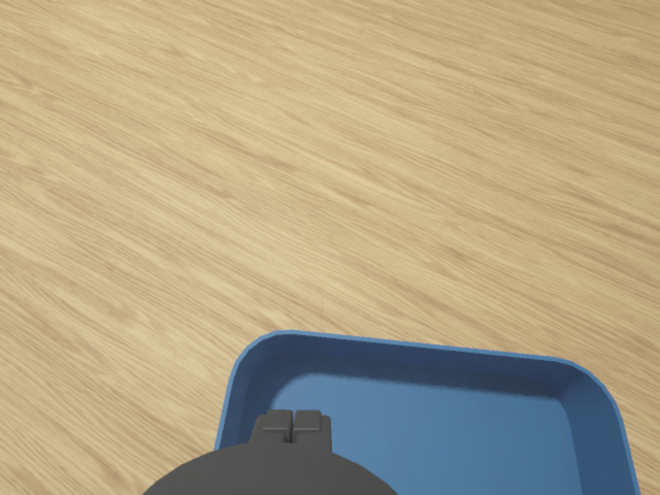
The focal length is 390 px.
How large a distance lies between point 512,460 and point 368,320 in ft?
0.482

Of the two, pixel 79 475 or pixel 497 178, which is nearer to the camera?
pixel 79 475

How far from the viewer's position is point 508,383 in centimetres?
31.3

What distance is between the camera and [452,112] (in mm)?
461

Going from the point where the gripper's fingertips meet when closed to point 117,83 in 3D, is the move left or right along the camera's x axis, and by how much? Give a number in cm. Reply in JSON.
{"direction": "left", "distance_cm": 24.3}

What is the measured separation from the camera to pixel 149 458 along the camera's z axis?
284 millimetres

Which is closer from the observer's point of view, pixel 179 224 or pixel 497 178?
pixel 179 224

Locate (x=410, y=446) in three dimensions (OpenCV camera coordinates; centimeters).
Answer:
(6.0, 14.8, 29.0)

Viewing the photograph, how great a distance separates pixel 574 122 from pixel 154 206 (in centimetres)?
48.2

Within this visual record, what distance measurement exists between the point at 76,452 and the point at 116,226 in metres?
0.194

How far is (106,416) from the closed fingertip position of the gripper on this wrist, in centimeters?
21.6

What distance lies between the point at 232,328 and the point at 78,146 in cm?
27.4

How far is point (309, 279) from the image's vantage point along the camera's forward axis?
354mm

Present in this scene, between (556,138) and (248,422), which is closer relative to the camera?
(248,422)

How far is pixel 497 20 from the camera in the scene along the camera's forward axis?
55.2 centimetres

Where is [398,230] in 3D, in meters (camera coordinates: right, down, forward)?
(0.067, -0.017, 0.382)

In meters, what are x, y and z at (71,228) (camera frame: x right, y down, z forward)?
(-0.248, -0.018, 0.373)

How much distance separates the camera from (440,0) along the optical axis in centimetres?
57.1

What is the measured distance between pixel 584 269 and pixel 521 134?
172mm

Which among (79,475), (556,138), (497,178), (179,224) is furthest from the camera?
(556,138)

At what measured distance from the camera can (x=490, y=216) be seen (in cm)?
39.3

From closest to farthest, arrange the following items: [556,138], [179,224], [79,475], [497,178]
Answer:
[79,475] < [179,224] < [497,178] < [556,138]

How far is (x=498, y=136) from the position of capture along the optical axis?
445mm

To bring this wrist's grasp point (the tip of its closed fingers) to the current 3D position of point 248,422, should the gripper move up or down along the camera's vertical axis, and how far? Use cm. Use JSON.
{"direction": "down", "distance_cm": 5.5}

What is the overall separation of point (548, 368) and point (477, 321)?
0.068m

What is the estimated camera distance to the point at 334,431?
11.54 inches

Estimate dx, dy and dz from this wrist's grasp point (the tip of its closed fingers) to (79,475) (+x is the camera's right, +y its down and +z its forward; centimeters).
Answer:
(-16.4, 8.6, 12.2)
